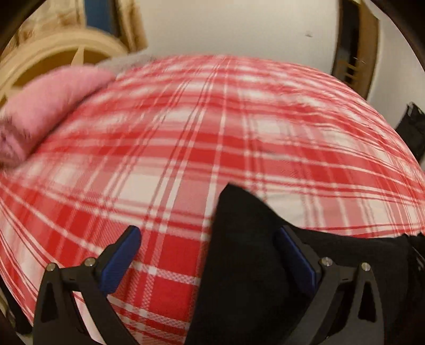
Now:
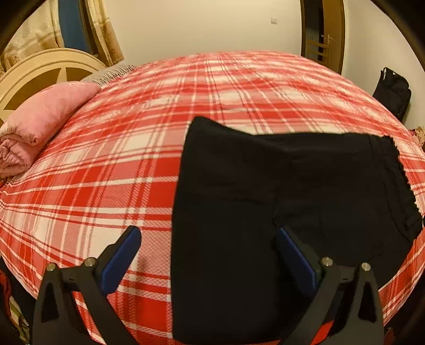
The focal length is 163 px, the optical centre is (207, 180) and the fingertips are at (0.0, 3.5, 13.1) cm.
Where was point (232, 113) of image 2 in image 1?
[272, 160]
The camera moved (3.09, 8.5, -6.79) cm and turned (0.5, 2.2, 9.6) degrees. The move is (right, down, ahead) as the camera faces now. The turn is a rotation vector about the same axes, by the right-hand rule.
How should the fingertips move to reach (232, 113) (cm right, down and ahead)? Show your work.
In image 1: (272, 160)
Lens distortion: too large to triangulate
Depth ≈ 27.7 cm
Right of the camera ≈ 4.5 cm
Down from the camera ≈ -12.4 cm
Offset = (right, down, depth) − fingertips = (4.5, -12.4, 27.7) − (0.0, 3.5, 13.1) = (4.5, -15.9, 14.6) cm
Is that point where the fingertips would close? no
